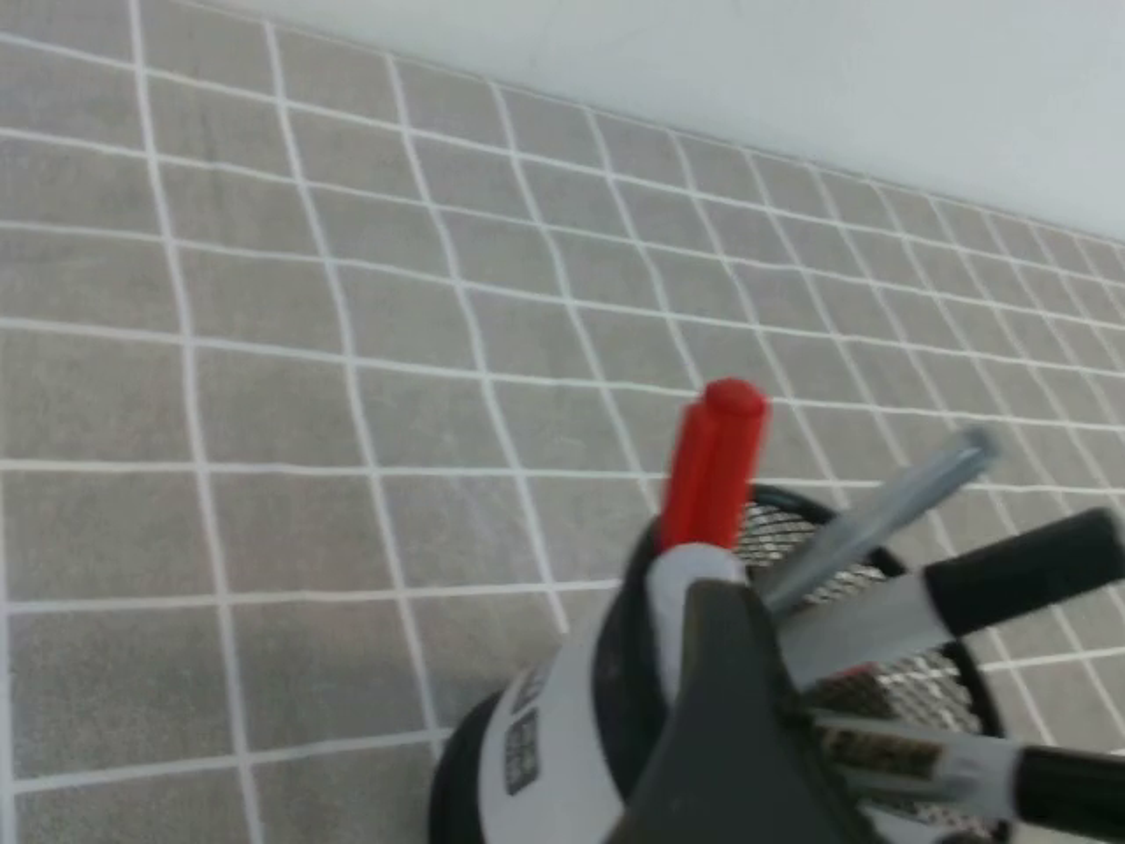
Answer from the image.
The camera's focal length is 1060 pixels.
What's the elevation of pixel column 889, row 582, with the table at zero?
~4.2 in
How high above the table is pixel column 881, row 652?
~3.9 in
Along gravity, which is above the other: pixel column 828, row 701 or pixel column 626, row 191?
pixel column 828, row 701
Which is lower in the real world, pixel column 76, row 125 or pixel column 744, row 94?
pixel column 76, row 125
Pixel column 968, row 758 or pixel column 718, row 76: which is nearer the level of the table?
pixel column 718, row 76
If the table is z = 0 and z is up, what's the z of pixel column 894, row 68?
~2.6 in
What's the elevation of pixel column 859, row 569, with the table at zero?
~4.0 in
